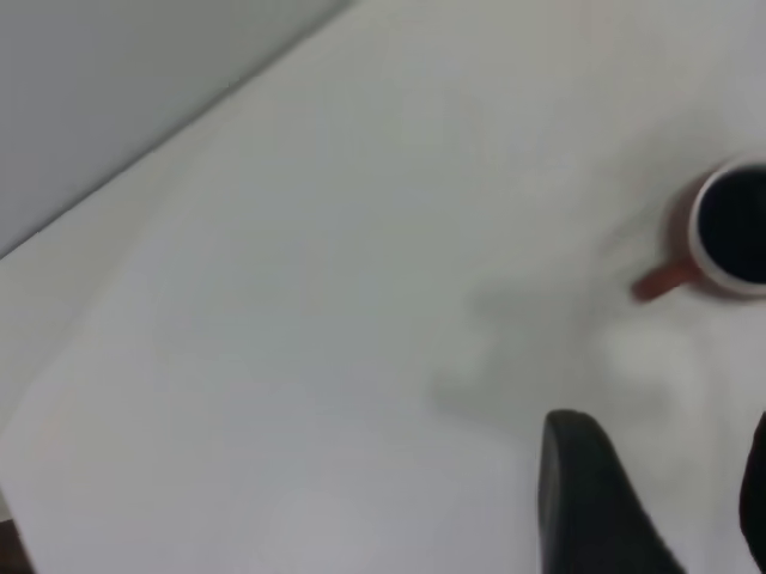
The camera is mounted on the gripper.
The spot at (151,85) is 8cm above the tabletop.
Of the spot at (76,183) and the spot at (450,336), the spot at (450,336) is lower.
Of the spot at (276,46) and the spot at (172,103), the spot at (172,103) is higher.
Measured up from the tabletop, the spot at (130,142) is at 3cm.
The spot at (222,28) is 8cm above the tabletop.
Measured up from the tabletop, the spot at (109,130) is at 6cm.
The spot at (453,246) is 0cm above the tabletop.
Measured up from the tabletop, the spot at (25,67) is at 17cm.
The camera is 57cm above the tabletop.
